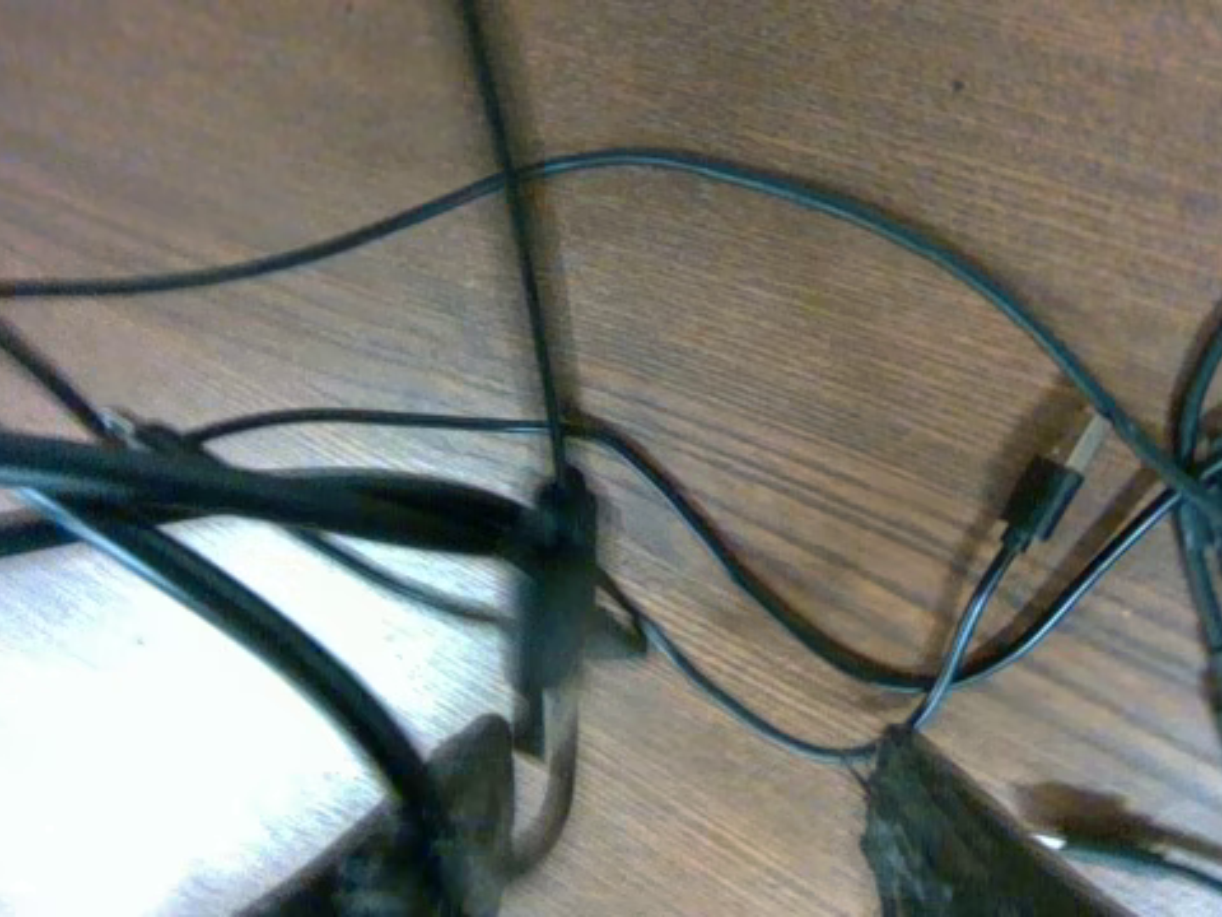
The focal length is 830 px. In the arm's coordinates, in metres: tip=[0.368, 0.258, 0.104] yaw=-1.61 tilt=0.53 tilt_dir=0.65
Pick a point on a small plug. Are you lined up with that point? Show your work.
Small plug: pixel (1050, 482)
Spot straight below the gripper: (866, 588)
Offset right in the picture ≈ 0.041 m
Offset up in the picture ≈ 0.027 m
Picture right, in the arm's axes = (cos(yaw), sin(yaw)) = (cos(-1.61), sin(-1.61)) = (-0.039, -0.999)
Picture up, in the arm's axes = (-sin(yaw), cos(yaw)) = (0.999, -0.039)
Move = offset right × picture right + offset up × picture up = 0.041 × (-0.039, -0.999) + 0.027 × (0.999, -0.039) = (0.025, -0.042) m
New position = tip + move = (0.368, 0.258) + (0.025, -0.042) = (0.393, 0.216) m
Length of the move = √(0.025² + (-0.042)²) = 0.049 m
Lined up (within 0.02 m)? 0.049 ≥ 0.02, so no
